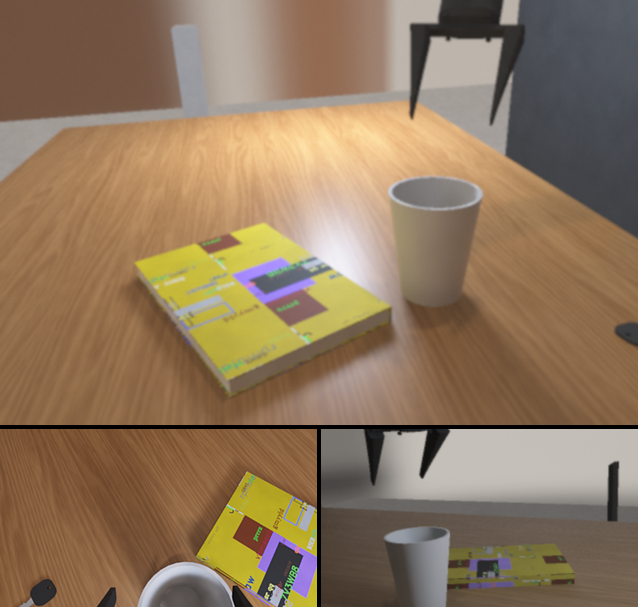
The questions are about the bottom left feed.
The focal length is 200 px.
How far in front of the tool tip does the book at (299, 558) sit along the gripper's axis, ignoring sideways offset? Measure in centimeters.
Approximately 14.7cm.
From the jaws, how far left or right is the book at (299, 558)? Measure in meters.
Maybe 0.167m to the right.
